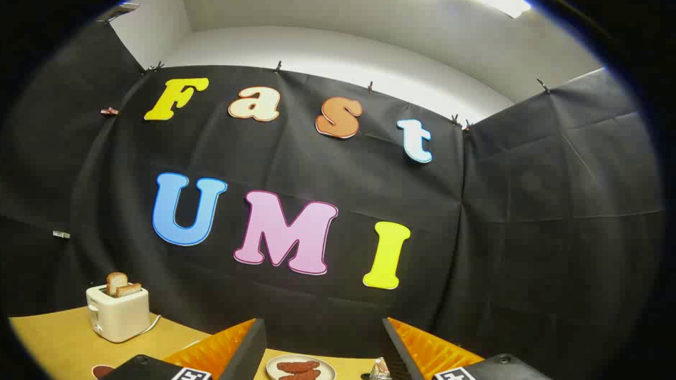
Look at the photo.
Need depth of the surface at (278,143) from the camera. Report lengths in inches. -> Somewhere near 35.4 inches.
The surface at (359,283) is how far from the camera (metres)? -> It's 0.773 metres away.
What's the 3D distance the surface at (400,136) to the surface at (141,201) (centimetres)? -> They're about 117.2 centimetres apart.
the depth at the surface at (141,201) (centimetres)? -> Somewhere near 73.3 centimetres.
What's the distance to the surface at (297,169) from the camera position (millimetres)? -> It's 876 millimetres away.
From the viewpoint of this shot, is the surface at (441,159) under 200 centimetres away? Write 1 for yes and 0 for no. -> 1
